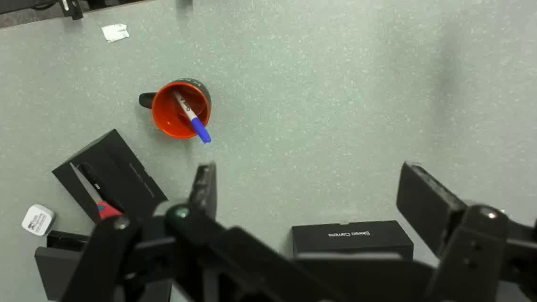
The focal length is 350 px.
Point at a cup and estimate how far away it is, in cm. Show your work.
Position in the image: (171, 119)
Edges: (168, 83), (189, 137)
Size in the image = √((189 - 168)² + (137 - 83)²) = 58 px
Real size ≈ 9.3 cm
Depth = focal length × real size / size in the image = 350 × 9.3 / 58 = 56.1 cm
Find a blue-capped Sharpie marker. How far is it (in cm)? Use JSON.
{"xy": [198, 126], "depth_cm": 52.1}
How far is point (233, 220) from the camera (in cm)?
68.2
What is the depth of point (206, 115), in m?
0.537
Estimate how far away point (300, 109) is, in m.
0.607
